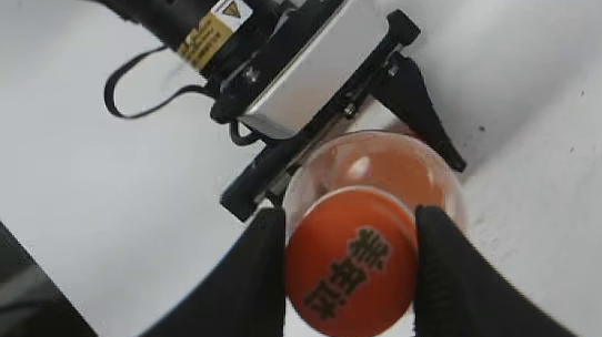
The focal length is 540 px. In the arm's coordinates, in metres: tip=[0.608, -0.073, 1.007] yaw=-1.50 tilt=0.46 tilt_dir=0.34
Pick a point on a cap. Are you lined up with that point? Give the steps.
Cap: at (352, 264)
Going straight down, the gripper lands at: (352, 251)
Offset right in the image ≈ 0.001 m
Offset up in the image ≈ -0.001 m
Image right, in the arm's axes = (cos(yaw), sin(yaw)) = (cos(-1.50), sin(-1.50)) = (0.071, -0.997)
Image up, in the arm's axes = (-sin(yaw), cos(yaw)) = (0.997, 0.071)
Move = offset right × image right + offset up × image up = 0.001 × (0.071, -0.997) + (-0.001) × (0.997, 0.071) = (-0.001, -0.001) m
Goal = tip + move = (0.608, -0.073) + (-0.001, -0.001) = (0.607, -0.074) m
Length of the move = √((-0.001)² + (-0.001)²) = 0.001 m
Lined up (within 0.02 m)? 0.001 < 0.02, so yes
